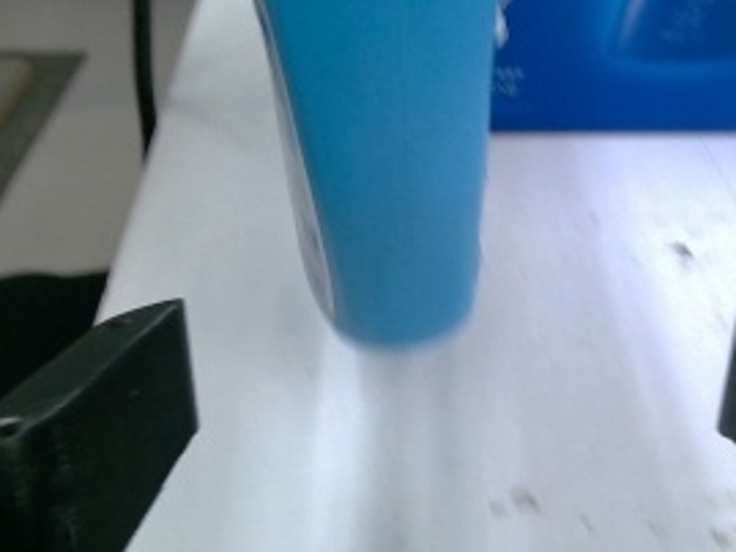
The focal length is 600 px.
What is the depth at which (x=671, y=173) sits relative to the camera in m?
0.30

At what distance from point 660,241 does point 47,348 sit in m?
0.34

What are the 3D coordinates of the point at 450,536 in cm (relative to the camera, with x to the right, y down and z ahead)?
(2.7, 8.5, 18.9)

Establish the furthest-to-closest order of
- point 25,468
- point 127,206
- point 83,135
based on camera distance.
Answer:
1. point 83,135
2. point 127,206
3. point 25,468

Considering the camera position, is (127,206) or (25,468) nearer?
(25,468)

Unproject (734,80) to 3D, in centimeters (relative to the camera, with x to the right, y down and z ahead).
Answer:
(18.5, -9.9, 29.1)

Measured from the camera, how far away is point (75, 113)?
1454 mm

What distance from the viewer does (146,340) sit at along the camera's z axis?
0.272ft

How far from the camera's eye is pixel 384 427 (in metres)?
0.21

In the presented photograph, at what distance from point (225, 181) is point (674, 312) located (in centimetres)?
21.8

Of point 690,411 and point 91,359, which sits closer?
point 91,359

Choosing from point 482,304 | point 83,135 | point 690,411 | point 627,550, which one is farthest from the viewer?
point 83,135

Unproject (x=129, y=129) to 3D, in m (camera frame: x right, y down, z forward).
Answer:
(-0.547, -0.337, 1.412)

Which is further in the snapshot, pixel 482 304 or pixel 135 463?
pixel 482 304

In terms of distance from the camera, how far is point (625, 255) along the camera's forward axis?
0.27 m

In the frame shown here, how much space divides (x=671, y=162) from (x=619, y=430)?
0.541 ft

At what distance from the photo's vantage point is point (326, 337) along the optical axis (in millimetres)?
240

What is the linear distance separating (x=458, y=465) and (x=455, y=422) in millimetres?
17

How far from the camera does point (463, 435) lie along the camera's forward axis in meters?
0.21

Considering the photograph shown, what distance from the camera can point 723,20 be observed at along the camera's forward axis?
267 millimetres

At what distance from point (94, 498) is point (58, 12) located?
2051 millimetres

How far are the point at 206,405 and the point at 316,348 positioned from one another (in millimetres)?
46

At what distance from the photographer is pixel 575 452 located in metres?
0.21
